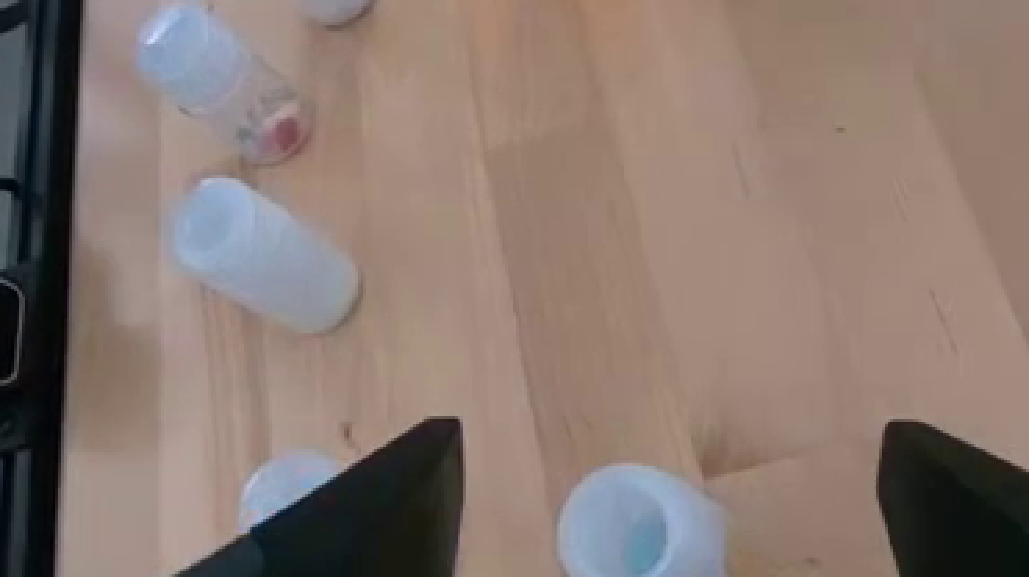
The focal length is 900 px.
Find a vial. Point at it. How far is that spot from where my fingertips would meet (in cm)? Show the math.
Where the fingertips would meet: at (686, 453), depth ≈ 10.9 cm
Vial: at (209, 76), depth ≈ 30.6 cm
Forward = object depth - fingertip depth = 30.6 - 10.9 = 19.7 cm
Right of the fingertips ≈ -14.3 cm
Down from the fingertips ≈ -9.5 cm
Total distance = sqrt(forward^2 + right^2 + down^2) = sqrt(19.7^2 + (-14.3)^2 + (-9.5)^2) = 26.1 cm
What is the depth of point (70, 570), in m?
0.319
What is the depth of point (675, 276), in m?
0.281
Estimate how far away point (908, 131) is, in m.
0.273
